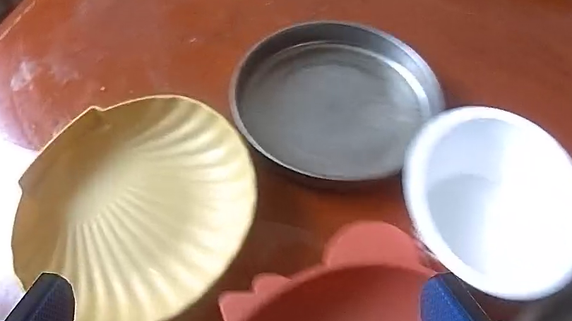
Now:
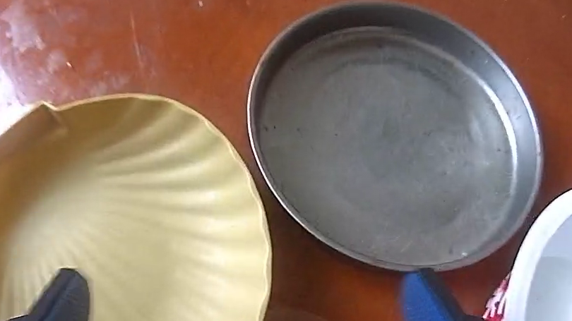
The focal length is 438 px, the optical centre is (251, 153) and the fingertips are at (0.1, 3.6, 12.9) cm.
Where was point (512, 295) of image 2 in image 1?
[412, 186]
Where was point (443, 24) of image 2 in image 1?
[365, 32]
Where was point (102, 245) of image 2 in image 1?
[140, 197]
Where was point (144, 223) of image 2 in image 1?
[169, 179]
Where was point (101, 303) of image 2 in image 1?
[141, 232]
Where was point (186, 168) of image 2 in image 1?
[196, 140]
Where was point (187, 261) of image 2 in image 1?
[200, 198]
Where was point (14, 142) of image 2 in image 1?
[71, 136]
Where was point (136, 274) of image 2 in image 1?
[165, 211]
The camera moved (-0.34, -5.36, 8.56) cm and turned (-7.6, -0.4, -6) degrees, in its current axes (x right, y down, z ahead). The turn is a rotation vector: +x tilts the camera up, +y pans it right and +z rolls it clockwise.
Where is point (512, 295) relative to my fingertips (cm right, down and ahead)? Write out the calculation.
Same point in image 1: (412, 186)
Lens distortion: too large to triangulate
Depth by eye ≈ 11.4 cm
Right of the camera ≈ 8.2 cm
Down from the camera ≈ 4.5 cm
From the fingertips = (right, down, depth) - fingertips = (8.2, 4.5, 11.4) - (0.1, 3.6, 12.9) = (8.1, 0.9, -1.5) cm
Between the fingers? no
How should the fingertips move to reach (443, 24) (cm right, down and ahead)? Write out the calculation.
Same point in image 1: (365, 32)
Lens distortion: too large to triangulate
Depth by eye ≈ 20.5 cm
Right of the camera ≈ 10.0 cm
Down from the camera ≈ -6.8 cm
From the fingertips = (right, down, depth) - fingertips = (10.0, -6.8, 20.5) - (0.1, 3.6, 12.9) = (9.9, -10.4, 7.6) cm
Between the fingers? no
